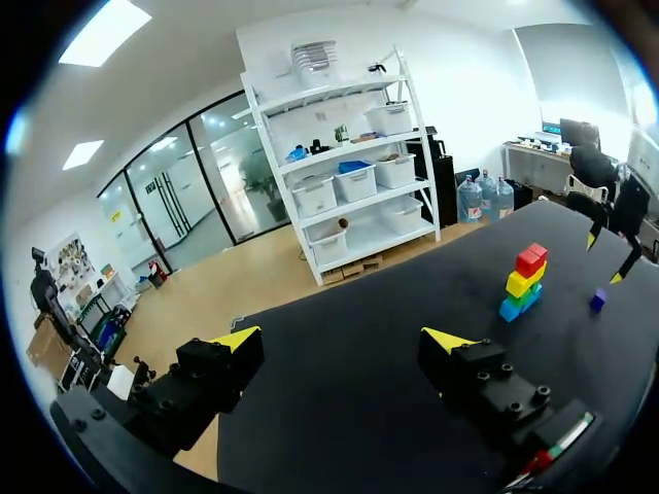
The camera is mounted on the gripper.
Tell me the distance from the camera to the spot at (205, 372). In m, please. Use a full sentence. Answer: The depth of the spot at (205, 372) is 0.06 m.
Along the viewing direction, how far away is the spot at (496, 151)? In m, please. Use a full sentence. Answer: Seen from the camera, the spot at (496, 151) lies at a depth of 1.99 m.
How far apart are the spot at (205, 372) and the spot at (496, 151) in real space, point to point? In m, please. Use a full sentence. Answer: The distance separating the spot at (205, 372) and the spot at (496, 151) is roughly 3.09 m.
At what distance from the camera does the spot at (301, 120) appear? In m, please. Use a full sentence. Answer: Looking through the camera, the spot at (301, 120) is about 1.59 m away.
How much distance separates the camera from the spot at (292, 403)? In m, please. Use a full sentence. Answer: The spot at (292, 403) appears at a camera distance of 0.28 m.
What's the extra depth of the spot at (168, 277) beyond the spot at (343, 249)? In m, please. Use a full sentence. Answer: Behind the spot at (343, 249), at a greater camera distance, sits the spot at (168, 277), by 1.23 m.
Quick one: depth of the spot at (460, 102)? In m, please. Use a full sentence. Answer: The camera sees the spot at (460, 102) at a depth of 1.68 m.
